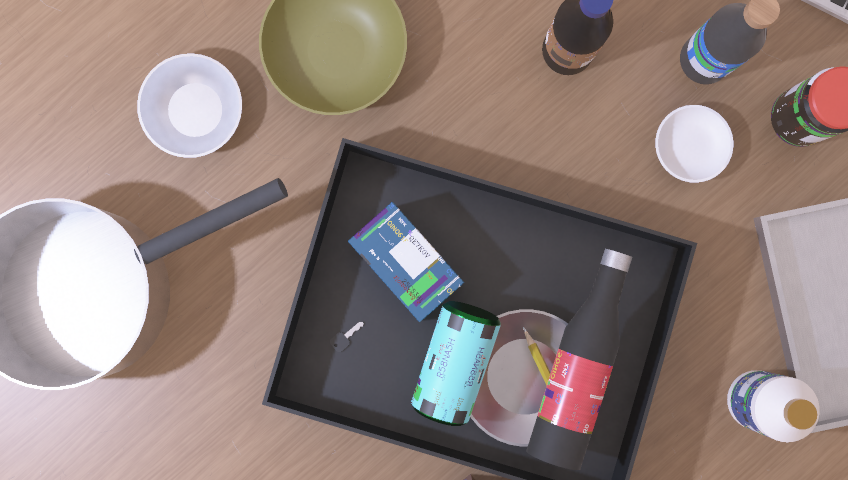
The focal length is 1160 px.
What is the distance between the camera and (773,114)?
4.332 ft

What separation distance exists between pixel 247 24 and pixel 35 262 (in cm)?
36.4

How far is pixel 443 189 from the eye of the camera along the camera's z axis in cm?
133.0

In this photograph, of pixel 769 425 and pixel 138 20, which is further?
pixel 138 20

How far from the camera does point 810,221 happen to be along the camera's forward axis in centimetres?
132.8

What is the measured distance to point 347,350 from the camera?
1322 millimetres

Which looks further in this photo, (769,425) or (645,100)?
(645,100)

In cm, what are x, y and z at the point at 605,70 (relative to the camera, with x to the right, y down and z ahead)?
(20.9, -19.5, 133.9)

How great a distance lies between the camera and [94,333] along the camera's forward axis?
1.322 meters

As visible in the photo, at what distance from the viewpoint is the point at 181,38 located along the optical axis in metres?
1.342

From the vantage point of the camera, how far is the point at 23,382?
1209 mm

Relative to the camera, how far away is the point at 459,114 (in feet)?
4.386

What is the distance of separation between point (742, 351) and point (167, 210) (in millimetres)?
676

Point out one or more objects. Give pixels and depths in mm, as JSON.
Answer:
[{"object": "pot", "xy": [90, 286], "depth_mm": 1324}, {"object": "can", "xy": [455, 363], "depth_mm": 1228}]

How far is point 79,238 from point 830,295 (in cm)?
85.8

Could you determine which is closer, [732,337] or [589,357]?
[589,357]

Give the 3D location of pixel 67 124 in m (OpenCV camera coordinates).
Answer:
(-0.410, -0.133, 1.337)

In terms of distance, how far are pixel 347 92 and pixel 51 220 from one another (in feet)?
1.208
